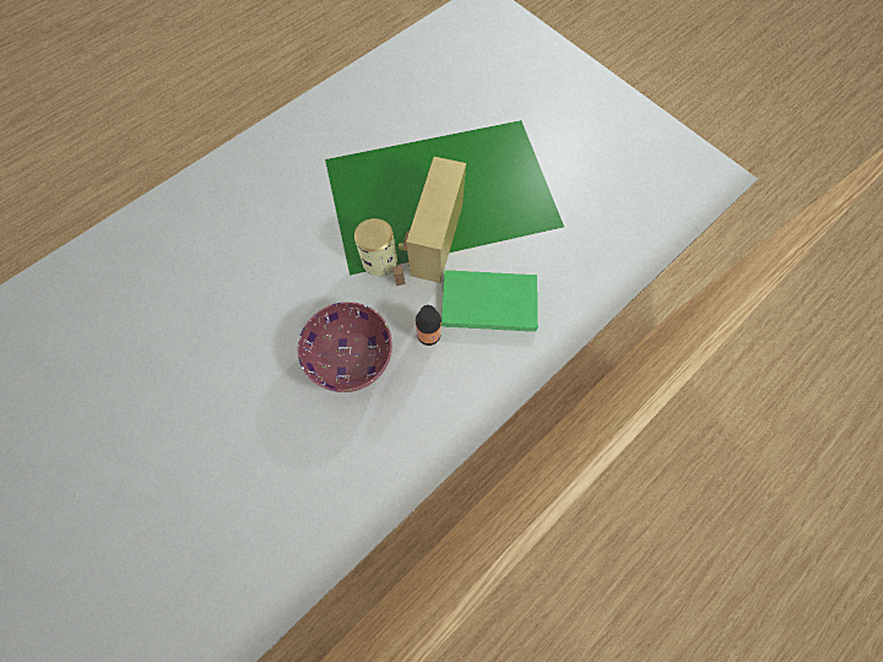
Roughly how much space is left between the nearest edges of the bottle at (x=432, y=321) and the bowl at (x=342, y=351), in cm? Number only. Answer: 4.9
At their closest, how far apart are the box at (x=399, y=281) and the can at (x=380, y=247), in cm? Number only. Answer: 1.5
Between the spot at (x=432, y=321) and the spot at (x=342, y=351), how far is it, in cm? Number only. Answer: 20.6
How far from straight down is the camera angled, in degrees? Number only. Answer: 20
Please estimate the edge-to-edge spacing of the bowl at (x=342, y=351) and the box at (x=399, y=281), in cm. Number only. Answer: 8.9
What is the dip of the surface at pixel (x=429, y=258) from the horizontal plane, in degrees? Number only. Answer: 90
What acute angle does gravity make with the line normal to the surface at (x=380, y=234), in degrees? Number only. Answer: 0
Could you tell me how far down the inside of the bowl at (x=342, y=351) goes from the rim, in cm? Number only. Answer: 6.9
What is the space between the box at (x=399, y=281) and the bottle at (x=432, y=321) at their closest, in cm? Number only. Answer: 9.8
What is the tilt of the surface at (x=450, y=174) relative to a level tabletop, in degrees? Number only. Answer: 0
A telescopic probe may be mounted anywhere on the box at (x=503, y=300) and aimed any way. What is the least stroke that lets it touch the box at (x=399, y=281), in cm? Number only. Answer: 8.0
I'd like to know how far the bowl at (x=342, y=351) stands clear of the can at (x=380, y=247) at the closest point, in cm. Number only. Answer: 9.3
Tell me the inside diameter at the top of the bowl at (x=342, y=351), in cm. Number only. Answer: 16.6
